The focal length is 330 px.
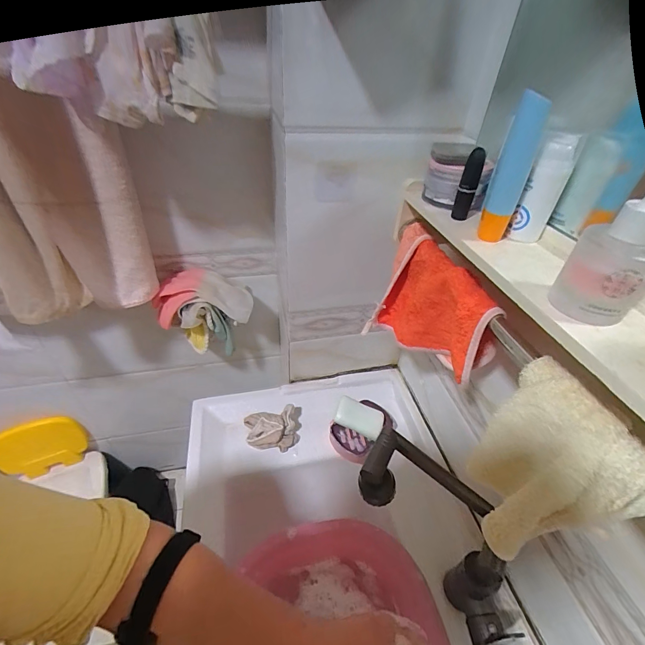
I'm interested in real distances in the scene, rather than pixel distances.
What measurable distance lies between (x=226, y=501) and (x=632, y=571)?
1.896ft

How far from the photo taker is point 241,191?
75.3 centimetres

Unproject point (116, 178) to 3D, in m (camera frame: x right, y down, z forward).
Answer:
(-0.334, -0.233, 0.537)

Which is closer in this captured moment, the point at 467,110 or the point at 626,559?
the point at 626,559

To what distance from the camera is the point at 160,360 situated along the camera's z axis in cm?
97.2

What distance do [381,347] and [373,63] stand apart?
0.50 m

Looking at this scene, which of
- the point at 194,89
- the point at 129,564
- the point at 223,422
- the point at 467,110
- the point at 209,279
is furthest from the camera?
the point at 209,279

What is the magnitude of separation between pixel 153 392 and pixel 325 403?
2.034 feet

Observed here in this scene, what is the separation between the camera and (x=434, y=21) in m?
0.38

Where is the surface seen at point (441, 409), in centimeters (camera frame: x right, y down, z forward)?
(31.2, 22.9, 86.6)

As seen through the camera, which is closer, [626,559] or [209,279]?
[626,559]

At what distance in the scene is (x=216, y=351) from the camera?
3.295ft

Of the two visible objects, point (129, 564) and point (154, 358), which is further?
point (154, 358)

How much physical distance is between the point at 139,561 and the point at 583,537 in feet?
1.51

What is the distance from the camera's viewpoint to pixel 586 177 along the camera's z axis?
326 mm

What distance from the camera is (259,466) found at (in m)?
0.66

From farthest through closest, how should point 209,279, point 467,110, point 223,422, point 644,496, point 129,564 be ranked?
point 209,279, point 223,422, point 467,110, point 129,564, point 644,496

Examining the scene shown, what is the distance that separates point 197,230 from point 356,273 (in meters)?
0.38

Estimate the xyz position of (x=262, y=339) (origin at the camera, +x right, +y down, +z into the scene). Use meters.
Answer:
(-0.184, 0.052, 1.018)

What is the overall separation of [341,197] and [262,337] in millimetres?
602

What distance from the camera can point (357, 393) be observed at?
2.544ft

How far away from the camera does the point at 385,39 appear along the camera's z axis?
346mm

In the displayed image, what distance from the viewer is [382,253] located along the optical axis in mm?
622
